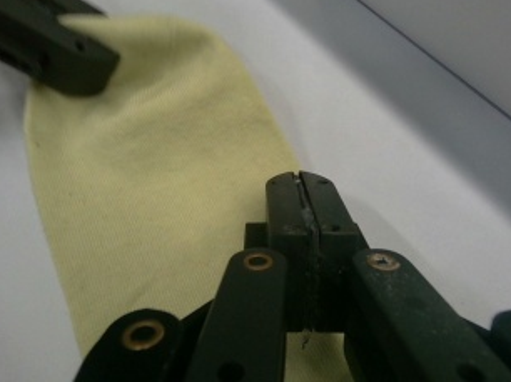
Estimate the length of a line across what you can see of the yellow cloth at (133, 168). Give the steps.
True size ≈ 7.7 cm
Opposite edges: (36, 197), (277, 126)
Size in the image = √((277 - 36)² + (197 - 126)²) = 251 px
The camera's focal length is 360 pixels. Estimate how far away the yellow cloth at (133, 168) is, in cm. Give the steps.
Distance = focal length × true size / size in the image = 360 × 7.7 / 251 = 11.0 cm
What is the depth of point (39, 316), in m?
0.108
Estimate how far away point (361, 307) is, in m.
0.063
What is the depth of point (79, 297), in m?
0.092
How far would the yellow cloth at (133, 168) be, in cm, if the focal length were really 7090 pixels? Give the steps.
Distance = focal length × true size / size in the image = 7090 × 7.7 / 251 = 217.5 cm
